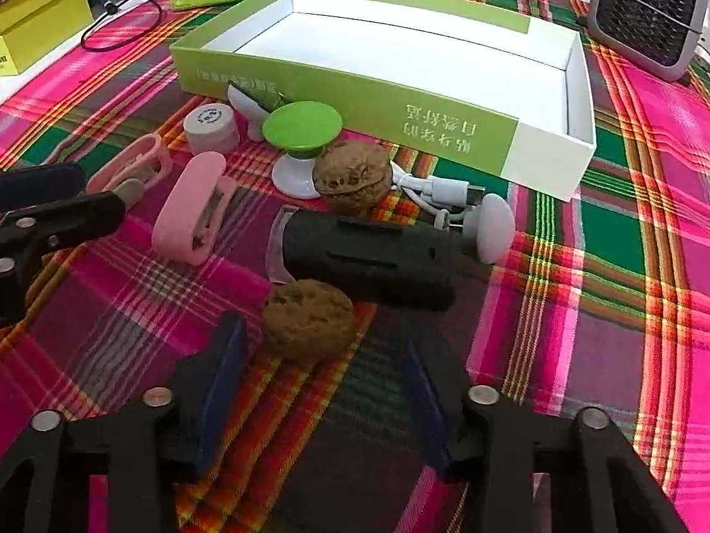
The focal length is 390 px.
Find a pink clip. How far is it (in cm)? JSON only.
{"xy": [134, 169], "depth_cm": 17.2}
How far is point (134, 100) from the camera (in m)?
0.25
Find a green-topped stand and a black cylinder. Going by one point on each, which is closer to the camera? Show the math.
Green-topped stand: pixel (299, 143), depth ≈ 15.1 cm
Black cylinder: pixel (369, 256), depth ≈ 12.6 cm
Compare the depths: 12.6 < 15.1
Answer: black cylinder
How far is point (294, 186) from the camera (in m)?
0.17
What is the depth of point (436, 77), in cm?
22.9
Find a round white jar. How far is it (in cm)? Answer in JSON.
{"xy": [209, 128], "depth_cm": 18.2}
